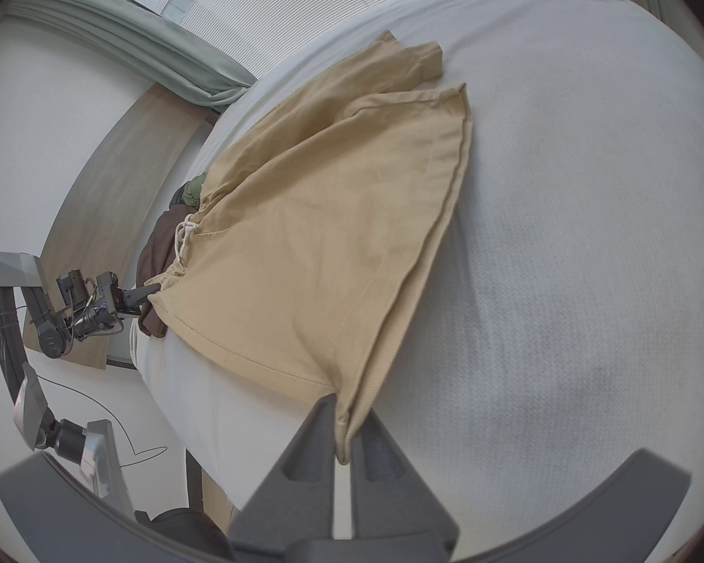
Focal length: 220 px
> Quick one: depth of the spot at pixel x=327, y=212? Answer in cm. Just the number.
15.4
> How far off is the spot at pixel x=447, y=315 from whoever took this picture? Answer in cm. Just the number.
10.5
> Depth to the spot at pixel x=422, y=123, please. Answer in cm. Just the number.
13.3
> How far into the scene is the spot at pixel x=294, y=242, counting from the camera? Answer in cm. Just the number.
16.3
> Hey, which is nearer the camera, the spot at pixel x=157, y=242 or the spot at pixel x=304, y=285?
spot at pixel x=304, y=285
> Tell me how far into the scene the spot at pixel x=450, y=118 sits, measured from the camera. Answer in cm. Just the number.
12.1
> What is the distance between the spot at pixel x=327, y=212 and the spot at pixel x=447, y=315, measured point to point? Answer in cm. Just the number.
10.7
